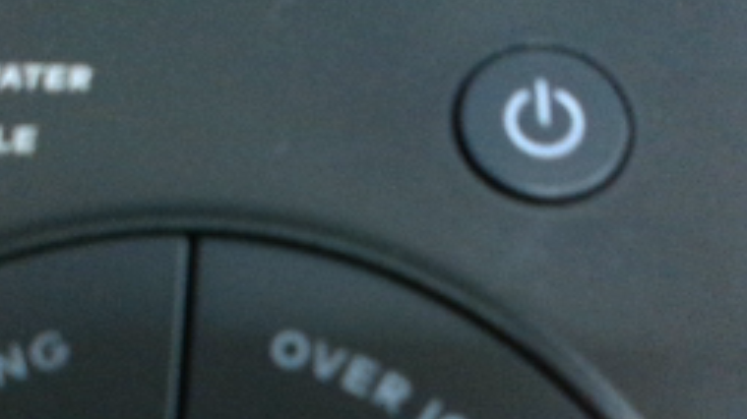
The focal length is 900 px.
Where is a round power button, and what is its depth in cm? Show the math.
Location: (544, 131)
Edge pixels: (459, 125), (627, 125)
Size in the image = 627 - 459 = 168 px
Physical size: about 1.2 cm
Depth = focal length * physical size / size in the image = 900 * 1.2 / 168 = 6.4 cm
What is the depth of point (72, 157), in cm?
6.1
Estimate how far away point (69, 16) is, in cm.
6.4
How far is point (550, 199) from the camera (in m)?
0.06
